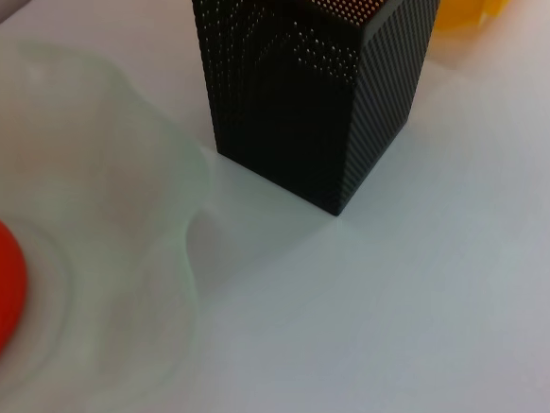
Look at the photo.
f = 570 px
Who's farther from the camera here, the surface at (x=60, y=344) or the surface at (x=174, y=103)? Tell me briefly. Farther: the surface at (x=174, y=103)
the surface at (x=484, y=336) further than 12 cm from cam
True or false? true
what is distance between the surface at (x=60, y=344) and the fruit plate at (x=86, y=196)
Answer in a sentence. That's roughly 7.0 cm.
